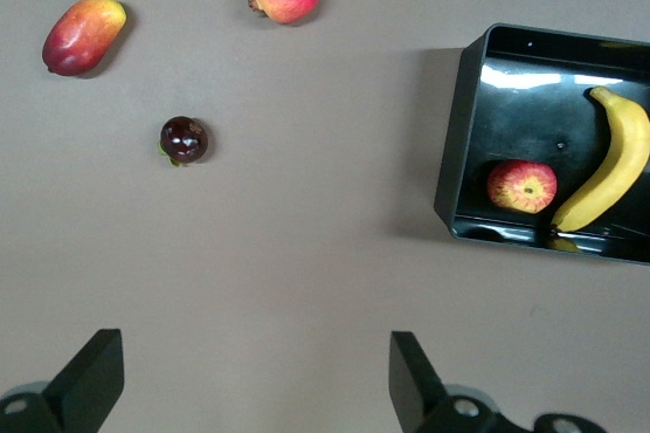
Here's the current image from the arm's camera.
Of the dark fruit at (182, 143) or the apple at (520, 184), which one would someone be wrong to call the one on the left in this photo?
The apple.
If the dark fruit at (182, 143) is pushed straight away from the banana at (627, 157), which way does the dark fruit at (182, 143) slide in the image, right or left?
Left.
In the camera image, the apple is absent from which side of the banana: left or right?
Right.
